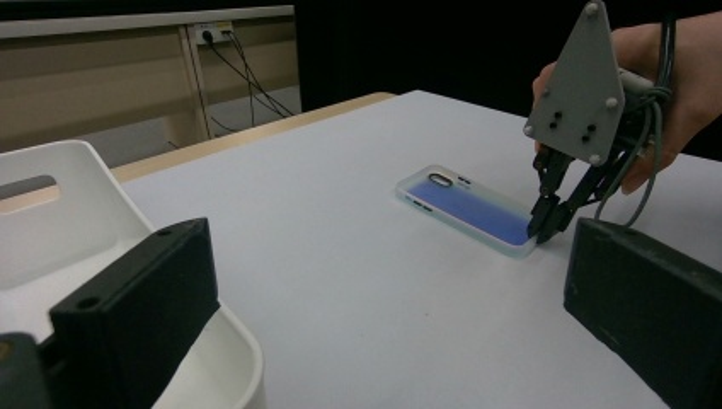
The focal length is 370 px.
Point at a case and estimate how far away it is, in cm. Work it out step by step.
Pixel: (467, 208)
Edges: (411, 177), (527, 235)
Apparent span = sqrt((527 - 411)^2 + (235 - 177)^2) = 130 px
Real span ≈ 14.1 cm
Depth = focal length * real span / apparent span = 370 * 14.1 / 130 = 40.1 cm
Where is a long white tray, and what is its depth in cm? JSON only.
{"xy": [87, 171], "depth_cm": 28.1}
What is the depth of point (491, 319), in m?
0.257
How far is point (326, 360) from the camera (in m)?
0.227
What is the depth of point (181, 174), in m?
0.427
